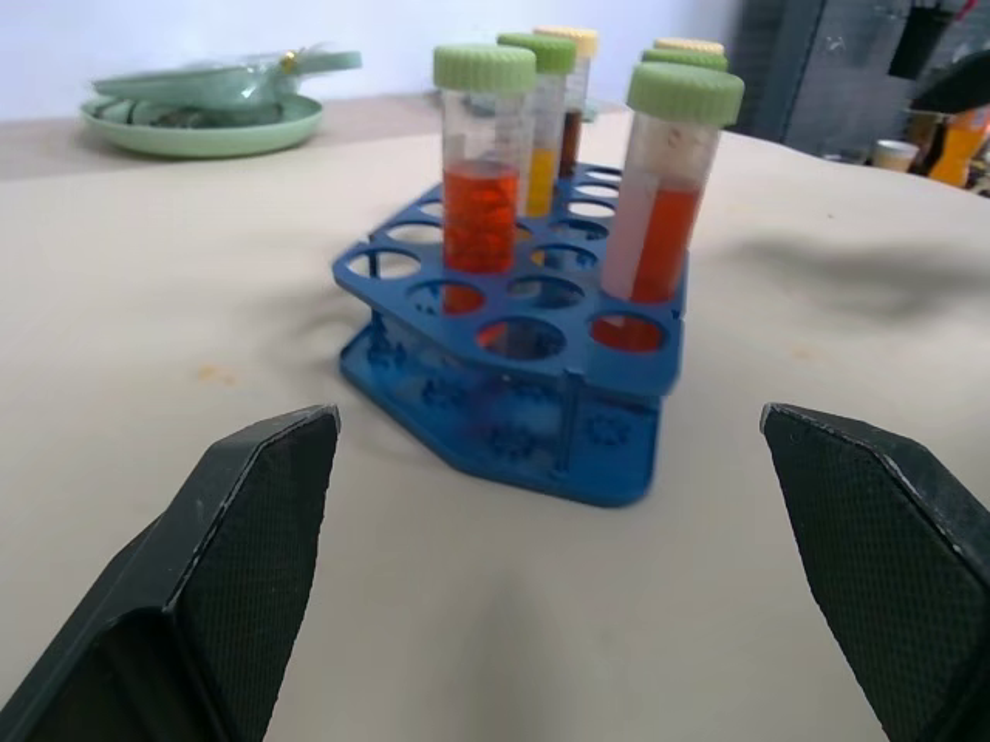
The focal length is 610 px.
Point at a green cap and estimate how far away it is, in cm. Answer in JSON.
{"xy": [472, 68], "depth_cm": 19.5}
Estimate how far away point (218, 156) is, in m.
0.48
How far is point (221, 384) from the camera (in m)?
0.23
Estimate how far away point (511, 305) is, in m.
0.21
